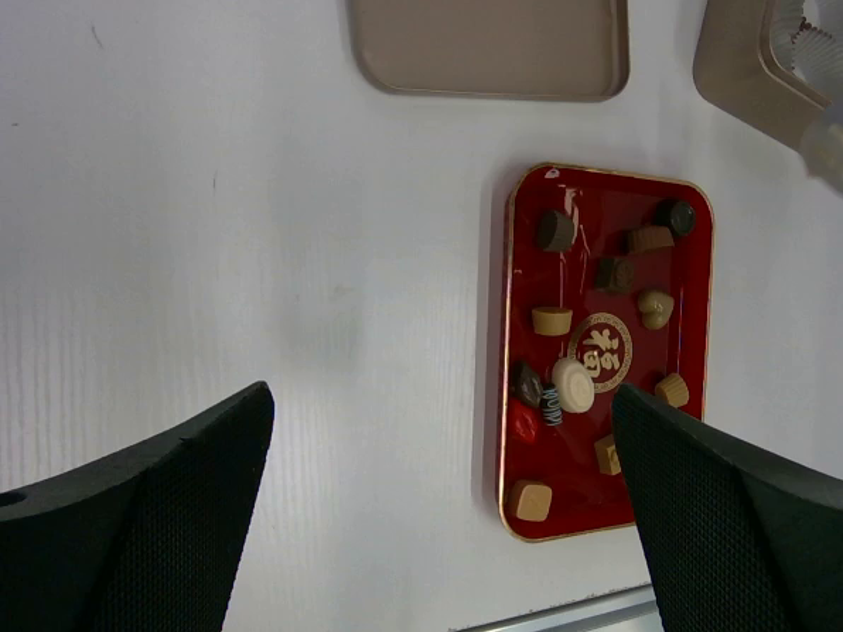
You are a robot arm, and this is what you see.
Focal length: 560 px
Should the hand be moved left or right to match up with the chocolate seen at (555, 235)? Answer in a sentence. It's right for the chocolate seen at (555, 235).
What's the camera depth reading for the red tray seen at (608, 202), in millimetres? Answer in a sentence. The red tray sits about 376mm away.
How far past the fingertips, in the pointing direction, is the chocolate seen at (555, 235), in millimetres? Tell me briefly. 180mm or so.
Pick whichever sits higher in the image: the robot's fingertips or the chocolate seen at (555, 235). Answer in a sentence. In the image, the chocolate seen at (555, 235) appears higher than the robot's fingertips.
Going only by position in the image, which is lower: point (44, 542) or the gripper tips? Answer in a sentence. Point (44, 542) is lower in the image.
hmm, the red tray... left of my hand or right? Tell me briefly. Right, as far as I can tell.
